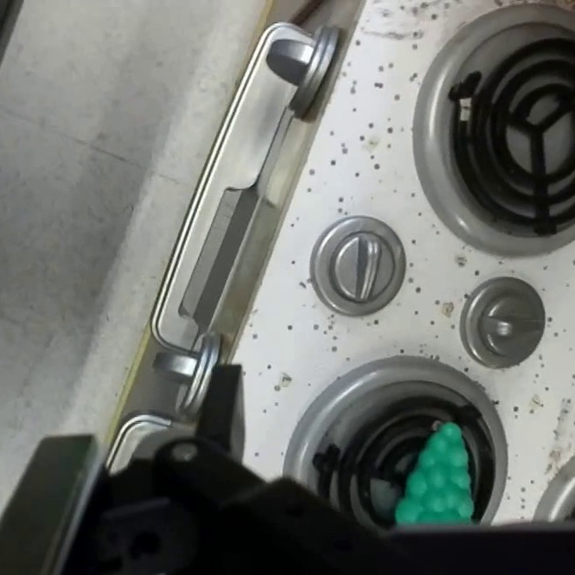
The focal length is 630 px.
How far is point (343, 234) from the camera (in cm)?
33.8
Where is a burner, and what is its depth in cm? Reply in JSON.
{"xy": [552, 87], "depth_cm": 35.7}
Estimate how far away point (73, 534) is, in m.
0.091
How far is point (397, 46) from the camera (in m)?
0.335
